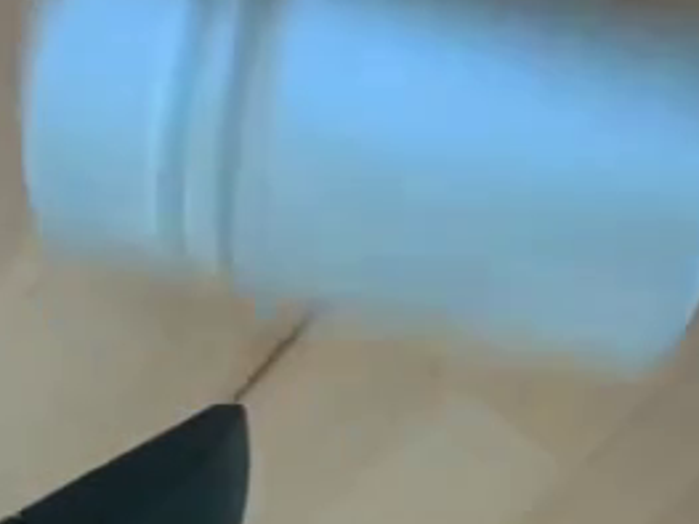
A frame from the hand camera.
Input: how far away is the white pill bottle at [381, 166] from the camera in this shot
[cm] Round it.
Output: 8 centimeters, roughly.
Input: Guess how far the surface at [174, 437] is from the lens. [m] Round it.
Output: 0.10 meters, roughly.
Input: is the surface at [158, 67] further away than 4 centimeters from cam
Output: Yes.
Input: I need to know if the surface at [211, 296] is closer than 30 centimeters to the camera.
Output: Yes.
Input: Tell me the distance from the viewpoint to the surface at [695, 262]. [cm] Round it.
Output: The camera is 8 centimeters from the surface at [695, 262].
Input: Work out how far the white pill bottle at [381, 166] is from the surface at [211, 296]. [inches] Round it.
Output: Just about 2 inches.
